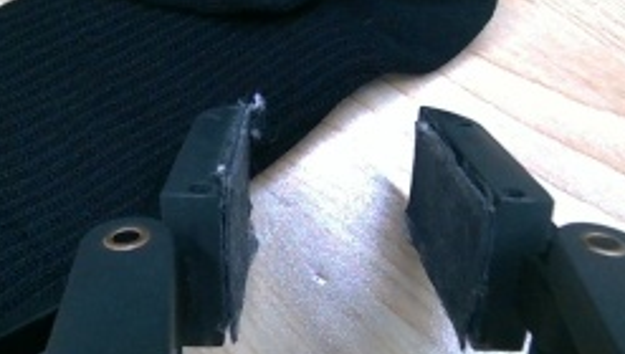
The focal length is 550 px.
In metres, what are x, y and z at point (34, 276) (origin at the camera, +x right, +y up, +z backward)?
(-0.045, -0.016, -0.088)

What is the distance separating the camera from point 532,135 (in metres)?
0.122

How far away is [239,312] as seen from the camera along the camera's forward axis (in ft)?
0.292

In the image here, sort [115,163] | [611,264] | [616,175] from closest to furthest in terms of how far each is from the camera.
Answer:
[611,264] → [115,163] → [616,175]

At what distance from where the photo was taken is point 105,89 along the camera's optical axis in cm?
10.3

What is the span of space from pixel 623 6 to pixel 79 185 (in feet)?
0.449

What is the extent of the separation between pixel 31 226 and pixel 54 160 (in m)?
0.013

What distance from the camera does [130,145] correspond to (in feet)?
0.323

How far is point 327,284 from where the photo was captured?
10.4cm

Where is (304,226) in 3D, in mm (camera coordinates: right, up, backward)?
(-2, -10, -109)

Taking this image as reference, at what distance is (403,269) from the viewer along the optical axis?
107 millimetres

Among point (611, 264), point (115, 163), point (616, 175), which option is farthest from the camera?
point (616, 175)

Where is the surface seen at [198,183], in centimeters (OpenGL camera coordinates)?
(-1.5, -0.1, -7.2)

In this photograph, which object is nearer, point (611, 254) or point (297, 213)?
point (611, 254)

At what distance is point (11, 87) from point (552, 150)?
0.112 m

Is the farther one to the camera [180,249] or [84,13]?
[84,13]

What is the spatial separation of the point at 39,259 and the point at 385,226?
63mm

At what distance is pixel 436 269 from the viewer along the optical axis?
0.094 m

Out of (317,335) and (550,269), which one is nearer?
(550,269)

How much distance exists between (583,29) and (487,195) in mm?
87

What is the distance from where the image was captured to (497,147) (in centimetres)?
8.3

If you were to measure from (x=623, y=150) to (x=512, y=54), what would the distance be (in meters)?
0.032

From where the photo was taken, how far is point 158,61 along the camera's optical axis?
108 mm
